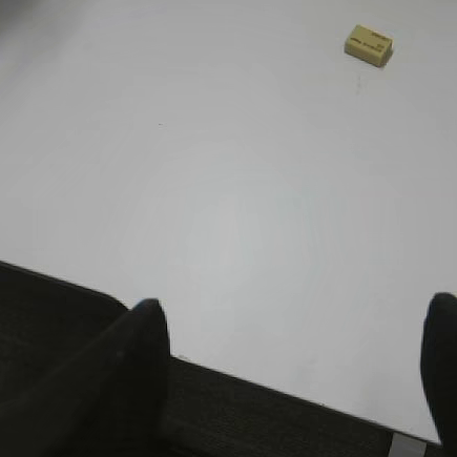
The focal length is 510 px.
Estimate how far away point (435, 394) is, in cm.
11.3
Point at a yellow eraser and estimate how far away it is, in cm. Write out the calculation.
Position in the image: (368, 45)
Edges: (349, 37), (389, 55)
Span in pixels = sqrt((389 - 349)^2 + (55 - 37)^2) = 44 px
Real span ≈ 3.4 cm
Depth = focal length * real span / span in pixels = 510 * 3.4 / 44 = 39.4 cm
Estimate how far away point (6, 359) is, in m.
0.97
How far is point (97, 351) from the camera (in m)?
0.09
